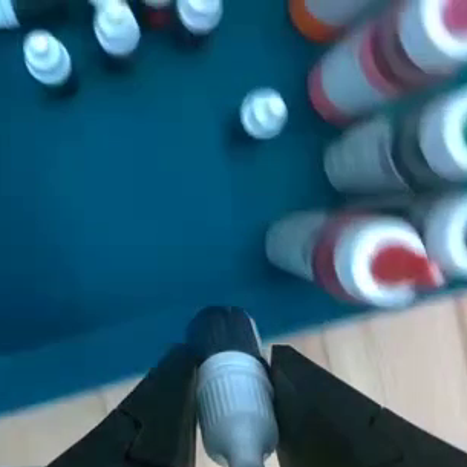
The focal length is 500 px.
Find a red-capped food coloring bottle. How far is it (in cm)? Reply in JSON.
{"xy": [354, 251], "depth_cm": 17.5}
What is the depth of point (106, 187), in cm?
25.4
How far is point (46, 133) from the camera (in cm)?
24.8
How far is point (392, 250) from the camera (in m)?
0.17
